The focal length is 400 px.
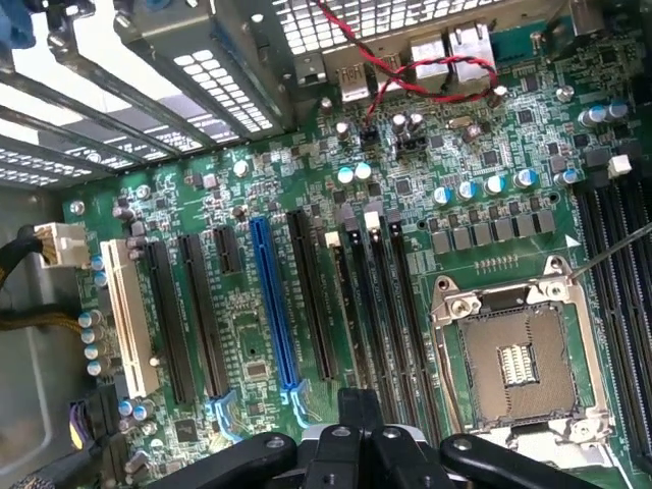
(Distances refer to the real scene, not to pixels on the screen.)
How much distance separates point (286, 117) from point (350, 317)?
10.8 cm

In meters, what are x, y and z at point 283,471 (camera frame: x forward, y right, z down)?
(0.089, -0.009, 0.050)

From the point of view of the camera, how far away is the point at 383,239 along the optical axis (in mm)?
210

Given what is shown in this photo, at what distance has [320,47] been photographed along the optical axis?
0.578ft

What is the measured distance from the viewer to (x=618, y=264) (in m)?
0.192

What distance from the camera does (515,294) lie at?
0.203 meters

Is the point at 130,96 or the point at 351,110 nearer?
the point at 130,96

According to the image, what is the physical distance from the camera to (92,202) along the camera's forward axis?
231 millimetres

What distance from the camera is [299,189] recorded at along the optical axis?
21.7 cm

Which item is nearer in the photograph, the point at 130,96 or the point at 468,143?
the point at 130,96

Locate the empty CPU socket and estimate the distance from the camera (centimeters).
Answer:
[513, 363], 20.3 centimeters

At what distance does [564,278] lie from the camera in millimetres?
197

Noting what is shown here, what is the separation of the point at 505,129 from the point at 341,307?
0.124 metres

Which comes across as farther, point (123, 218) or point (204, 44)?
point (123, 218)

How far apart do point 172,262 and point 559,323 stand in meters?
0.207

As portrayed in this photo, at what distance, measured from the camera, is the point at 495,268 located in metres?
0.205

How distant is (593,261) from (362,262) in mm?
105

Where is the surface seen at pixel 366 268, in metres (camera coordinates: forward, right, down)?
(0.209, 0.021, 0.010)
